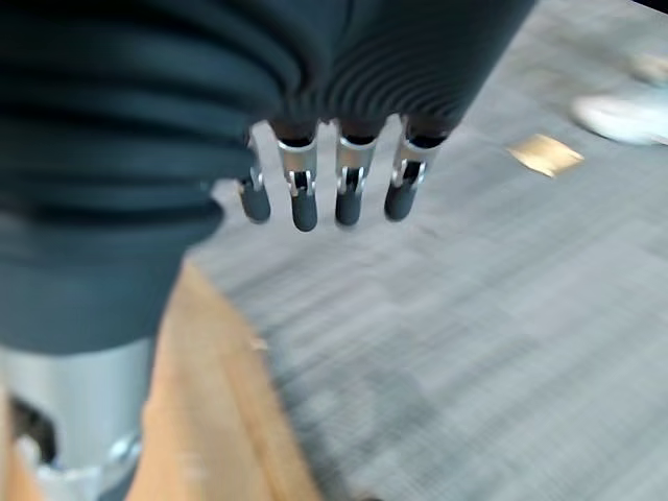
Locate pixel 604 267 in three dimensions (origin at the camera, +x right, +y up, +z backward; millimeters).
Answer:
(521, -2, -600)

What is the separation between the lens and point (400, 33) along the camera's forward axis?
6.9 cm

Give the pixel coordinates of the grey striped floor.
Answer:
(470,313)

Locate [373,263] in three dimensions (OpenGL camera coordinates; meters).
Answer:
(0.111, 0.006, -0.664)

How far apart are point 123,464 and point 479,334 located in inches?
22.31

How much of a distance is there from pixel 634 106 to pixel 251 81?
114.3 cm

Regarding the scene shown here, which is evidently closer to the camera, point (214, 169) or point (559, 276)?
point (214, 169)

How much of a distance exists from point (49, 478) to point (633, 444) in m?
0.658

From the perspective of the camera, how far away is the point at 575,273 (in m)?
0.602

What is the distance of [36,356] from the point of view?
73 mm

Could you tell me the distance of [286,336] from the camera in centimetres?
60.4

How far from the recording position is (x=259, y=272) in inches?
26.99

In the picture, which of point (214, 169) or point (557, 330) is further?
point (557, 330)

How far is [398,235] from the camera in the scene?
2.267 feet

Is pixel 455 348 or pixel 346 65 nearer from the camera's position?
pixel 346 65

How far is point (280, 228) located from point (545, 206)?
0.561 metres

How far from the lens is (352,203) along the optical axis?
0.184 m

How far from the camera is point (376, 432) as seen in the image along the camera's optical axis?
0.506 metres
